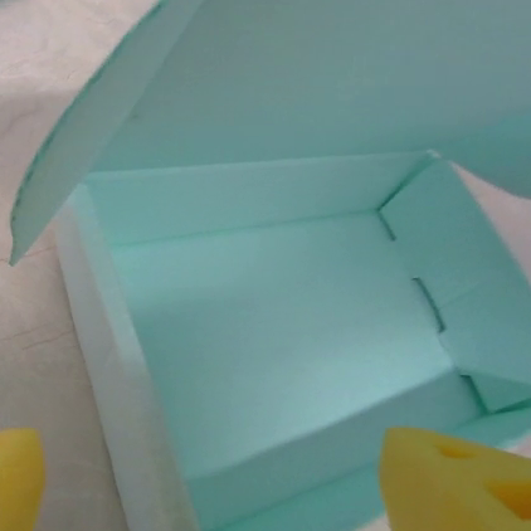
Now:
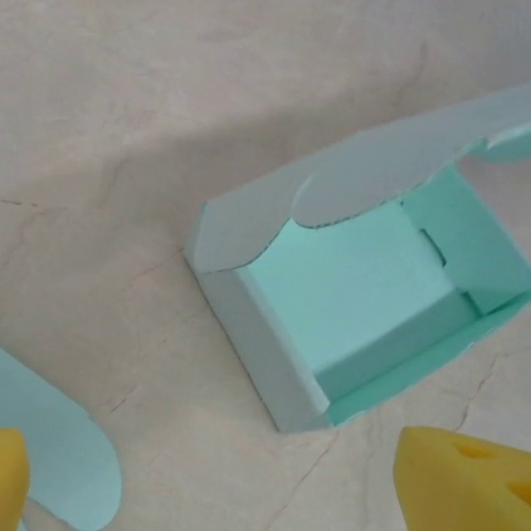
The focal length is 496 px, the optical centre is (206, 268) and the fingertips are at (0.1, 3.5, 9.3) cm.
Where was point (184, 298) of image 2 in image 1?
[41, 313]
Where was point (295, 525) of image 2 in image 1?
out of view
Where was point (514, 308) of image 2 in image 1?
out of view
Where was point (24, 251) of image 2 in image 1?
out of view
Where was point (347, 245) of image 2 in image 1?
[301, 267]
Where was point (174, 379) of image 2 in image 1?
out of view
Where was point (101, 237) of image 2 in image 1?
out of view
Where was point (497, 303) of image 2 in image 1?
[512, 400]
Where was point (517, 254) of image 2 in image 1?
out of view
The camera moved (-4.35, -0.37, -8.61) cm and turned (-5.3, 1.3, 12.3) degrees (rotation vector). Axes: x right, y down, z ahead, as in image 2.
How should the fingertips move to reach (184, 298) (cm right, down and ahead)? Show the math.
Match in image 1: (41, 313)
Lens distortion: small
Without the rotation = (41, 313) rotated by (5.3, -1.3, -12.3) degrees = (38, 303)
Parallax in x = 38 − 184 = -146 px
Pixels from centre = 38 − 206 = -168 px
Depth = (focal length × move right − pixels from centre × move ahead) ÷ parallax = (496 × (-4.35) − (-168) × (-8.61)) ÷ (-146) = (-2157.6 − 1446.48) ÷ (-146) = -3604.08 ÷ (-146) = 24.7 cm
Right of the camera = (x − centre x) × depth ÷ focal length = (184 − 206) × 24.7 ÷ 496 = -1.1 cm
Down from the camera = (y − centre y) × depth ÷ focal length = (298 − 268) × 24.7 ÷ 496 = 1.5 cm
From the fingertips = (right, down, depth) − fingertips = (-1.1, 1.5, 24.7) − (0.1, 3.5, 9.3) = (-1.2, -2.0, 15.4) cm
If I closed now, would that point be between the fingertips? no
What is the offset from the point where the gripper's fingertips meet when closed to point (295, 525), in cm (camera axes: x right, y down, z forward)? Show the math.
Match in image 1: out of view, so can't triangulate
Estimated depth ≈ 20.9 cm
Right of the camera = (x − centre x) × depth ÷ focal length = (295 − 206) × 20.9 ÷ 496 = 3.8 cm
Down from the camera = (y − centre y) × depth ÷ focal length = (525 − 268) × 20.9 ÷ 496 = 10.8 cm
From the fingertips = (right, down, depth) − fingertips = (3.8, 10.8, 20.9) − (0.1, 3.5, 9.3) = (3.7, 7.3, 11.6) cm
If I closed now, would that point be between the fingertips? no
